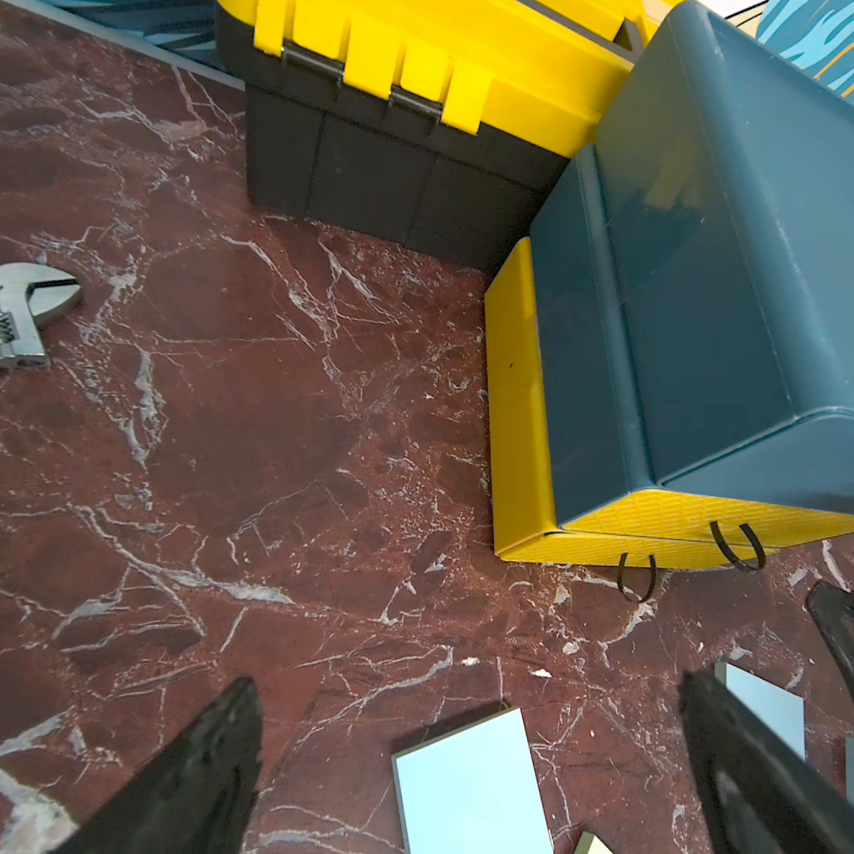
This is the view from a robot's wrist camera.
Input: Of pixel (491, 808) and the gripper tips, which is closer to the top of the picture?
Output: the gripper tips
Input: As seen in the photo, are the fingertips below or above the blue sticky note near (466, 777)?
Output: above
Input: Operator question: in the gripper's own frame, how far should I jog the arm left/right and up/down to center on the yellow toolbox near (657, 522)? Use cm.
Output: right 9.5 cm, then down 6.7 cm
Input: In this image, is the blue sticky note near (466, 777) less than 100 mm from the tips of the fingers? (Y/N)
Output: N
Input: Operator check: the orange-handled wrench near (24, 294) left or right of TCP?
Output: left
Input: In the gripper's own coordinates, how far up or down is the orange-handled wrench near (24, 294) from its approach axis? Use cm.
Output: up 2.8 cm
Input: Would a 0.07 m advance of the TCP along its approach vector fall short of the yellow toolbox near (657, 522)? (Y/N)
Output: Y
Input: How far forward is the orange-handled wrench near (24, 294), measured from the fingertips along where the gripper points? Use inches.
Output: 7.8 in
